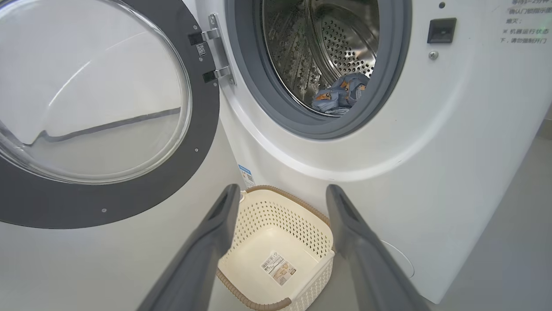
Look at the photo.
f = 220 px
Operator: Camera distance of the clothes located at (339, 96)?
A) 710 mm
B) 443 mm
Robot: B
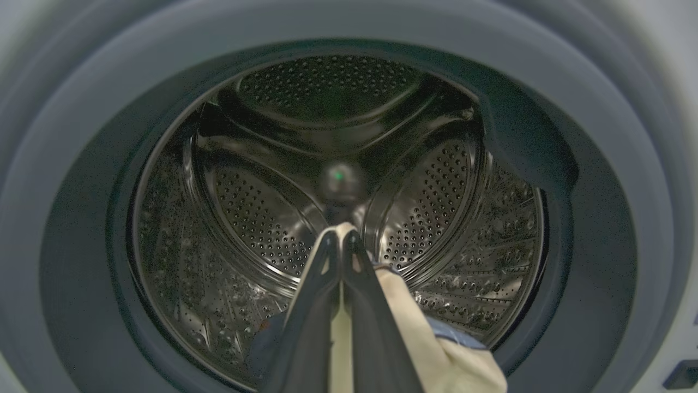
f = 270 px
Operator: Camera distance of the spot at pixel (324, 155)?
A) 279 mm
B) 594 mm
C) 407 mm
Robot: C
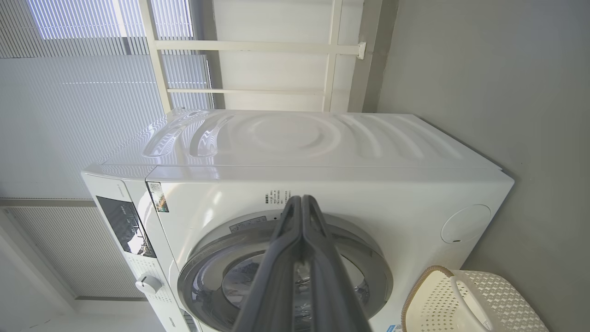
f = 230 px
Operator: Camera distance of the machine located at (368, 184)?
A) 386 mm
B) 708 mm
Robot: A
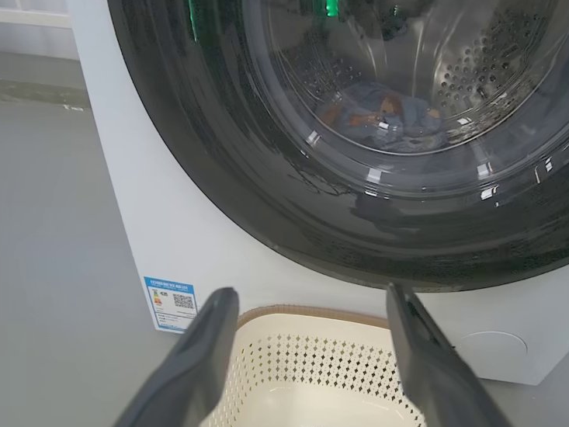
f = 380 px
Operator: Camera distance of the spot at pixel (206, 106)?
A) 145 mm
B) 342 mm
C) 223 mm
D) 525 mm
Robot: B
